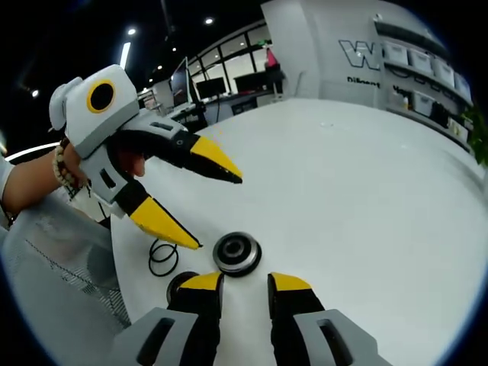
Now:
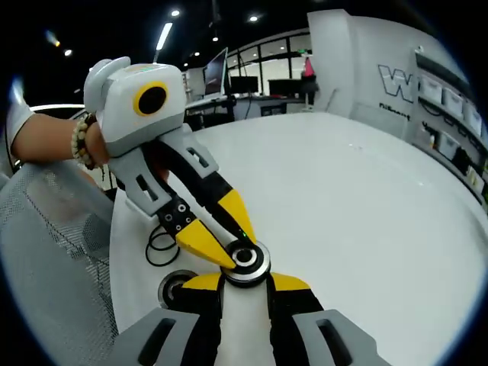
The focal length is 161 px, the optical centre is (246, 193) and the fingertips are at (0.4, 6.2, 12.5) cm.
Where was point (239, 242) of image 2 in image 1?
[227, 236]
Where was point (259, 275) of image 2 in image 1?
[249, 261]
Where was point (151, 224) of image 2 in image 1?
[149, 239]
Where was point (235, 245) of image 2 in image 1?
[224, 239]
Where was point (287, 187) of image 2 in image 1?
[266, 178]
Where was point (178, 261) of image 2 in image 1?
[178, 267]
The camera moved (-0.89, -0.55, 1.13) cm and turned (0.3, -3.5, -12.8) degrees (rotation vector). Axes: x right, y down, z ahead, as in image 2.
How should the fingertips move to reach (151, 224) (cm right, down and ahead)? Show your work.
Same point in image 1: (149, 239)
Lens distortion: too large to triangulate
Depth by eye ≈ 18.2 cm
Right of the camera ≈ -12.3 cm
Down from the camera ≈ 4.0 cm
From the fingertips = (right, down, depth) - fingertips = (-12.3, 4.0, 18.2) - (0.4, 6.2, 12.5) = (-12.7, -2.2, 5.7) cm
Between the fingers? no
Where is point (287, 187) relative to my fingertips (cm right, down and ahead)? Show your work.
Same point in image 1: (266, 178)
Lens distortion: small
With the camera's turn undone = (266, 178) rotated by (-0.3, 3.5, 12.8) degrees = (279, 185)
Shift in x = 279 - 287 = -8 px, too small to triangulate
Depth by eye ≈ 22.8 cm
Right of the camera ≈ 6.0 cm
Down from the camera ≈ -0.9 cm
From the fingertips = (right, down, depth) - fingertips = (6.0, -0.9, 22.8) - (0.4, 6.2, 12.5) = (5.6, -7.1, 10.3) cm
Between the fingers? no
